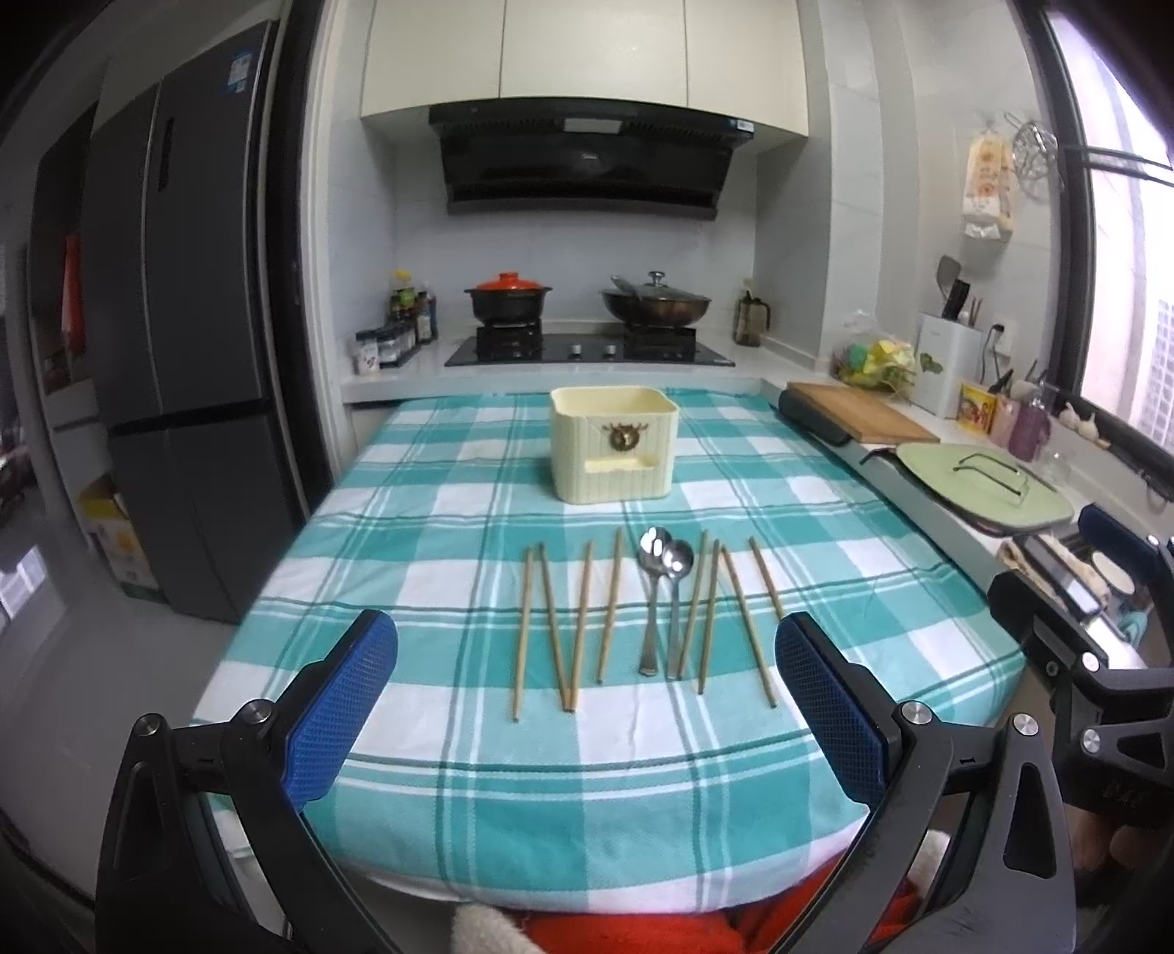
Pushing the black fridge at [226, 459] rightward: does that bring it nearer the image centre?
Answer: yes
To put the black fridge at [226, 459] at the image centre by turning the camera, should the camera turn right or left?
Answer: left
